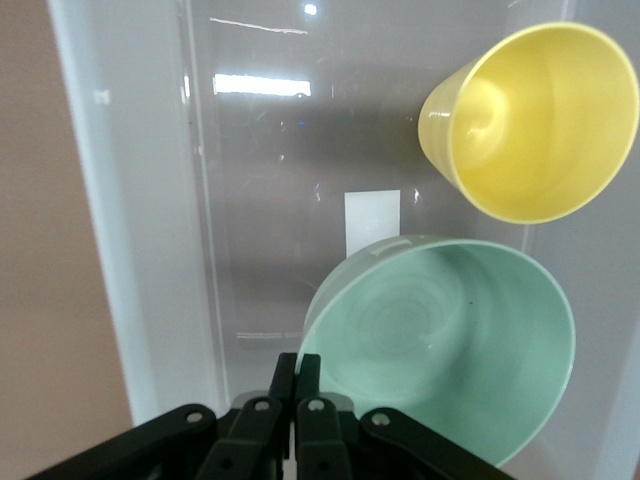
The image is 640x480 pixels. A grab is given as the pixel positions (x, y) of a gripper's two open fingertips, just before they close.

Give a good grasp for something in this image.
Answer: [[116, 399], [161, 387]]

